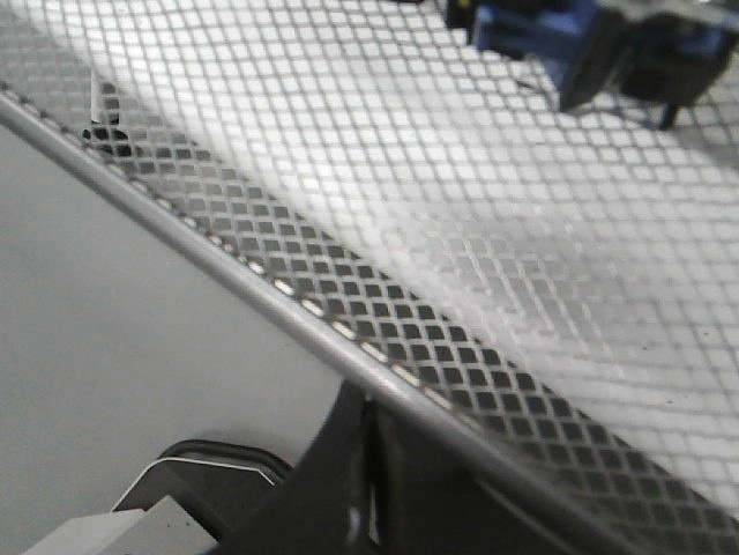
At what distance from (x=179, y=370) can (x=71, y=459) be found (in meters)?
0.245

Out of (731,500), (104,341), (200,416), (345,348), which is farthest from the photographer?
(104,341)

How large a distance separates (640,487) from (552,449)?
27 millimetres

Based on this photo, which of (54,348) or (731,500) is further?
(54,348)

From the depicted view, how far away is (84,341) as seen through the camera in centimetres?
109.7

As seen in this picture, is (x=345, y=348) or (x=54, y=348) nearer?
(x=345, y=348)

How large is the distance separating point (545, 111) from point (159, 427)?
0.991 meters

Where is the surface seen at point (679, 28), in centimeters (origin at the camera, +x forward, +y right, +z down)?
(12.4, 6.8, -5.1)

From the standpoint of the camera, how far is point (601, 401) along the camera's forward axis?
0.179 meters

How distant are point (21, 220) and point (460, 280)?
1.256 meters

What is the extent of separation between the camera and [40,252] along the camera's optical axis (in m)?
1.169

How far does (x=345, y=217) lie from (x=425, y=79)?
0.062m

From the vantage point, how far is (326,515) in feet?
0.223

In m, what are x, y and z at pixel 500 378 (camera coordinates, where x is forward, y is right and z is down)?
(0.179, 0.042, 0.036)

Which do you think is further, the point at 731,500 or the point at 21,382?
the point at 21,382

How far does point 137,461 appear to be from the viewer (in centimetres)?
101.4

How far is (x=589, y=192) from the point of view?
198 mm

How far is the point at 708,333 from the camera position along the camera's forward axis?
0.593ft

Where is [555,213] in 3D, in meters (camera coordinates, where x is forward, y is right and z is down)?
(0.197, 0.066, -0.018)

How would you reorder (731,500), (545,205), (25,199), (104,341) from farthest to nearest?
1. (25,199)
2. (104,341)
3. (545,205)
4. (731,500)

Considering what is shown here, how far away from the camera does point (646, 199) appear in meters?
0.195

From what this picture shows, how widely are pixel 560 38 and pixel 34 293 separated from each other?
4.086 ft

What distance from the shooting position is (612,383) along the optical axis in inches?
7.09
